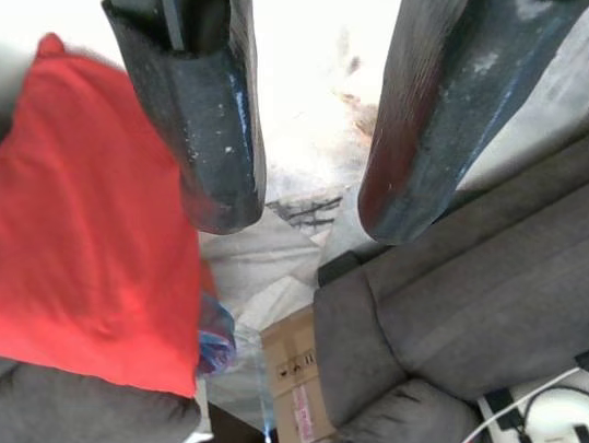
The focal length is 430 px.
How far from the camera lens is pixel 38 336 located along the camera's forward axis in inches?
17.98

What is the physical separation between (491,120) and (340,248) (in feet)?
4.034

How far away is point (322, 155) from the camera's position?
1.020m

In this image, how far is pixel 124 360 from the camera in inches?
20.80

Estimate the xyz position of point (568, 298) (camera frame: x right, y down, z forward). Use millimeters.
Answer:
(568, 159, 901)

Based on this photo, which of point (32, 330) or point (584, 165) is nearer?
point (32, 330)

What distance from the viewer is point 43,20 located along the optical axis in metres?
0.701

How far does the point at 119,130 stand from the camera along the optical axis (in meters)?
0.685

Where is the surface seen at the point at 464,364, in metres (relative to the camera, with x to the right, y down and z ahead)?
(0.386, 0.326, 0.976)

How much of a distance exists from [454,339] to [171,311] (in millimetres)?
655

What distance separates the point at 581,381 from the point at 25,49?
1402 mm

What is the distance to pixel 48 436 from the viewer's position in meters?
0.597

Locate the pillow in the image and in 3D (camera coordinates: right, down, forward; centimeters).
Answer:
[77, 247], at (-26.9, 3.3, 51.8)

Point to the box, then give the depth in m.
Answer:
[296,391], 1.341 m

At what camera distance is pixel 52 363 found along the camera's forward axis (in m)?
0.482

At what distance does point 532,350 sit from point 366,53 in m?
0.734

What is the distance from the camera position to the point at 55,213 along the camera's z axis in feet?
1.720

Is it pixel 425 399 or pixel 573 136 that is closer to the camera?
pixel 425 399

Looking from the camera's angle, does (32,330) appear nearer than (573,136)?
Yes
